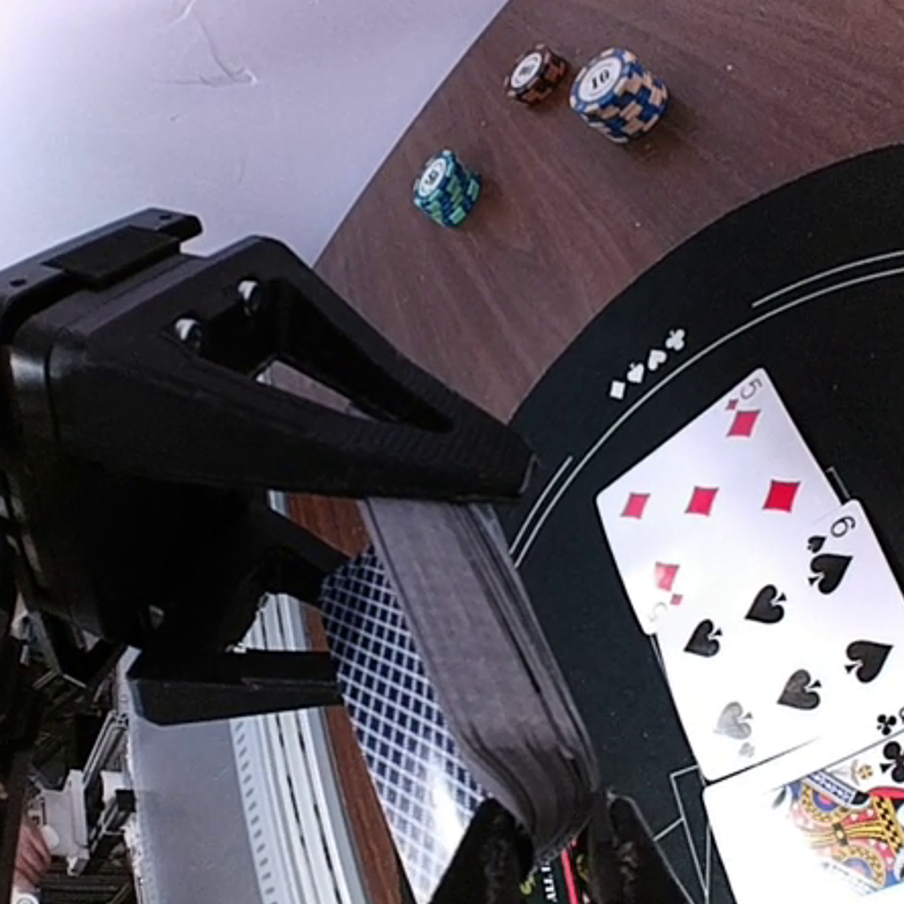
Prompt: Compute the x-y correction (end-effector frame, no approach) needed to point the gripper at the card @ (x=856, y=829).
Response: 8.8 centimetres right; 8.1 centimetres down

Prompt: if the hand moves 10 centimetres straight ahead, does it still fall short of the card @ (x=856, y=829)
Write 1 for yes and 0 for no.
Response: 0

